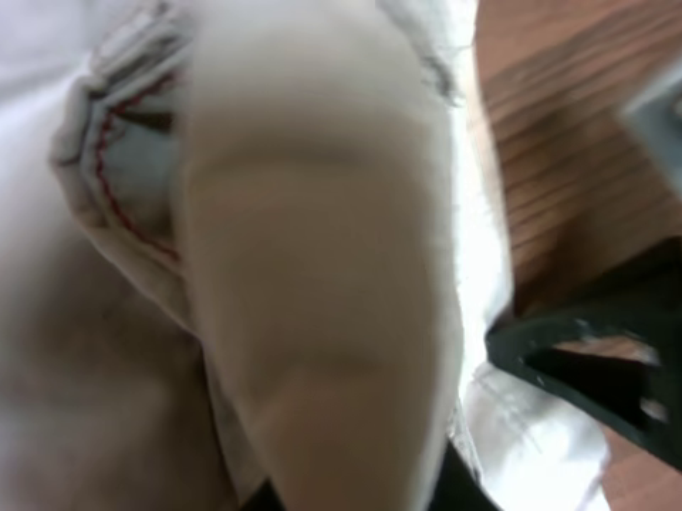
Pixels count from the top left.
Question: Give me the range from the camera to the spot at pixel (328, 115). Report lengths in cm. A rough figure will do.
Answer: 17 cm.

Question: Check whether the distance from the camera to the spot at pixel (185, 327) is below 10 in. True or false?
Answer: True.

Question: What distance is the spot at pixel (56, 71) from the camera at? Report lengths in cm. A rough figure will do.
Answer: 16 cm.

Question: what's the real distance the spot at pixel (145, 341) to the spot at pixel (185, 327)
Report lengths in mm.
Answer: 15 mm.

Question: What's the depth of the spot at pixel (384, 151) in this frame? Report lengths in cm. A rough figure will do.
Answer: 17 cm.

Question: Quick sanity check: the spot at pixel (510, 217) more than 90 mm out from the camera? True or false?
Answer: True.

